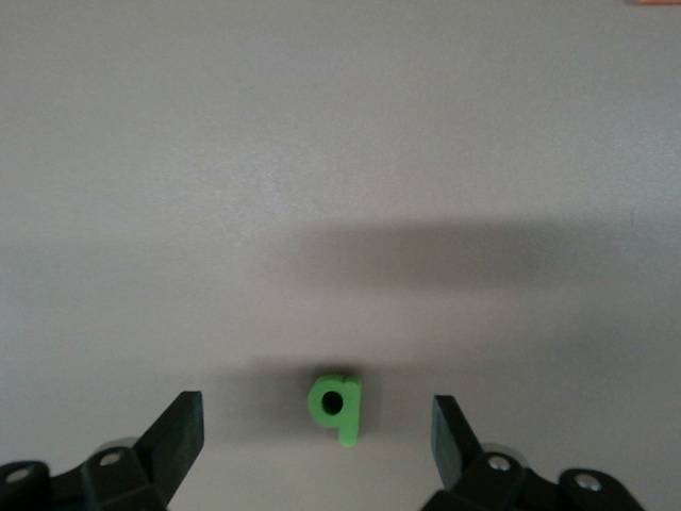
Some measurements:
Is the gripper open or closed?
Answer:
The gripper is open, with its two black fingers spread well apart.
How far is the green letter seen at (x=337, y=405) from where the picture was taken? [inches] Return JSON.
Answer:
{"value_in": 7.9}
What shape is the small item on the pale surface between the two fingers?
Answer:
It is shaped like a lowercase letter q, with a round loop and a straight stem.
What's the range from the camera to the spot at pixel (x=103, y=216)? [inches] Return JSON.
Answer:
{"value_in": 7.9}
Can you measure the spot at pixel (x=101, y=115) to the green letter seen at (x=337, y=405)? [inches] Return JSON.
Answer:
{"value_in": 7.1}
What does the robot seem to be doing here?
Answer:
It seems to be positioning its gripper around a small object, perhaps to pick it up or just after putting it down.
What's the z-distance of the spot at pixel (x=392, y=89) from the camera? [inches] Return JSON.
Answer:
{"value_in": 7.3}
